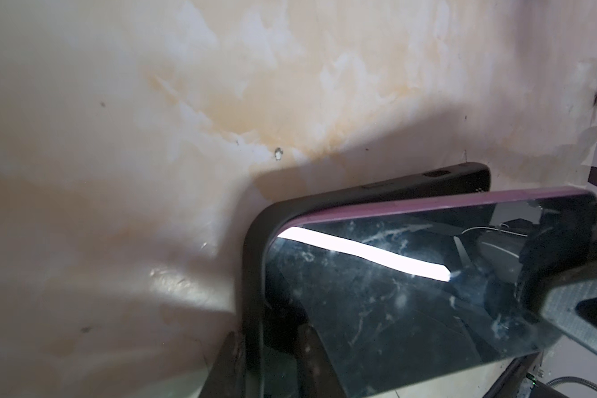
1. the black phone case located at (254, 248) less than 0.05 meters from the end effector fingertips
Yes.
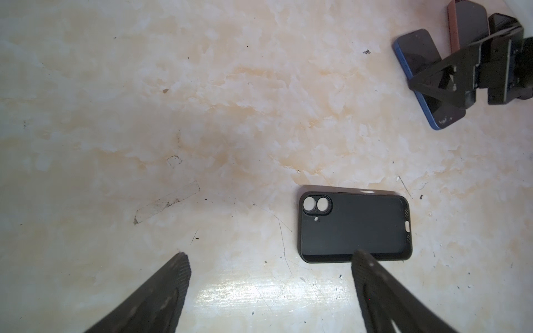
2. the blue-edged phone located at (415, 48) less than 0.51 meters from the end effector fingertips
Yes.
